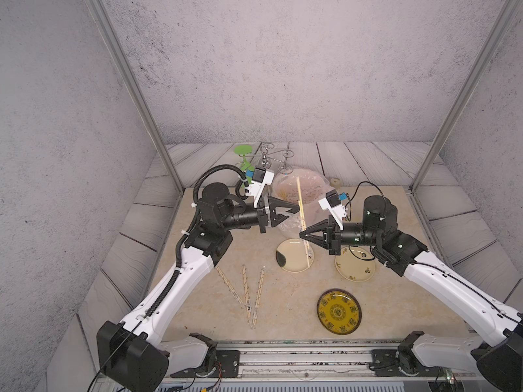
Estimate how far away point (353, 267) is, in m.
0.944
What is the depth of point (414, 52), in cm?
81.7
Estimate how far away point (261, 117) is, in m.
0.998
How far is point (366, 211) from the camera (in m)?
0.543
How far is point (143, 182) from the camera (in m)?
0.957
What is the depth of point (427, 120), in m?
1.000
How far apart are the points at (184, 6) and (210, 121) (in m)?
0.369
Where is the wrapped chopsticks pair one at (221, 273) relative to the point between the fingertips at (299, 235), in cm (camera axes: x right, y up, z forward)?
-27.6, -18.2, 30.5
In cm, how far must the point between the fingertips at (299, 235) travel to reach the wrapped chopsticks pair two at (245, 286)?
39.5
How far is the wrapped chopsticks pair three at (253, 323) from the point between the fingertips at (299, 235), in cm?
39.3
